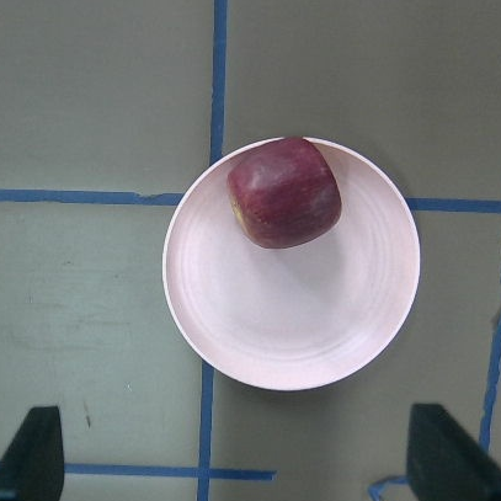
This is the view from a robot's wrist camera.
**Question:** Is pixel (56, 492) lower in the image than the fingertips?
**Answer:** yes

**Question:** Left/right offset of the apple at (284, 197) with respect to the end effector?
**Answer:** right: 0.045 meters

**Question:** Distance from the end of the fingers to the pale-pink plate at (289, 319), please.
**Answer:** 0.322 meters

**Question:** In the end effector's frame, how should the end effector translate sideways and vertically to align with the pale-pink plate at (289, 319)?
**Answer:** right: 0.062 meters; down: 0.057 meters

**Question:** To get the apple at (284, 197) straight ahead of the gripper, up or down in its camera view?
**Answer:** up

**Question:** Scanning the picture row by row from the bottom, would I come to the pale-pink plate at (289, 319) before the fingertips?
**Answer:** no

